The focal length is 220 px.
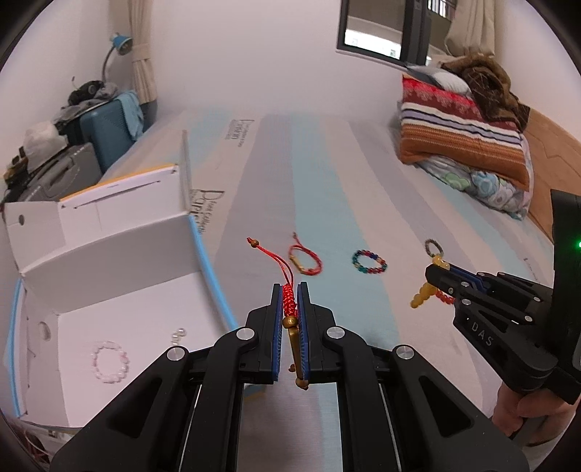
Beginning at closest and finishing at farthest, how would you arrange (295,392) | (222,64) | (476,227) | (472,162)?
1. (295,392)
2. (476,227)
3. (472,162)
4. (222,64)

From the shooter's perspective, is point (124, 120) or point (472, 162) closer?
point (472, 162)

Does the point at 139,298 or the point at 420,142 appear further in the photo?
the point at 420,142

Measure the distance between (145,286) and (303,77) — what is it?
3.727 ft

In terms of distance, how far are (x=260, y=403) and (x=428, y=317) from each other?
30.8cm

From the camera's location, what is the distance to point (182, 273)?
339mm

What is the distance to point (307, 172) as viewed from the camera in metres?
0.667

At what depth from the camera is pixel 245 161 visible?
27.59 inches

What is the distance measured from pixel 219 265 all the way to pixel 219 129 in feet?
2.428

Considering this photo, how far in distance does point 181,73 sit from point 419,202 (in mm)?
1260

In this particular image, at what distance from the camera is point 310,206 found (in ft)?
1.762

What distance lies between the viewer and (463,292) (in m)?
0.122

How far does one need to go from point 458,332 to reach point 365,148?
811 millimetres

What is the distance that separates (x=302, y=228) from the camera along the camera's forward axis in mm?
471

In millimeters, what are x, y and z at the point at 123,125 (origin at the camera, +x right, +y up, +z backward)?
(-768, 525, -719)

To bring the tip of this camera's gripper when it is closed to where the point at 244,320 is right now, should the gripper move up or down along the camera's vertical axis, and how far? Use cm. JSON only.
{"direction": "down", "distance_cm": 8.4}

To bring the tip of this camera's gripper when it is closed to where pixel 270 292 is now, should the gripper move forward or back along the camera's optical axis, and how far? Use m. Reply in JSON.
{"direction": "forward", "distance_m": 0.214}

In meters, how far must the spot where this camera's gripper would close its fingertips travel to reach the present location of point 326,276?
0.258

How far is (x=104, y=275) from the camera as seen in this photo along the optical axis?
0.254 metres

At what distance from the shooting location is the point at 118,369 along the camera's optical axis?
0.669 ft

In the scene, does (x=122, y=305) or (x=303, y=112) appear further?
(x=303, y=112)

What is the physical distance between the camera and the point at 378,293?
1.175 feet

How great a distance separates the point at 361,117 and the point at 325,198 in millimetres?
827

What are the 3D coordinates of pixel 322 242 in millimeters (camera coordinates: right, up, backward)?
(66, -8, -443)

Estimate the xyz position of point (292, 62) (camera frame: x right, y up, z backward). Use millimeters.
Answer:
(18, 883, -867)

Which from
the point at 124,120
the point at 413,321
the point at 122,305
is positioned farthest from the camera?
the point at 124,120

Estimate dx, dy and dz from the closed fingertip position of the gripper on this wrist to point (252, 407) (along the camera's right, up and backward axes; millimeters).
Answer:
(-46, -175, -85)
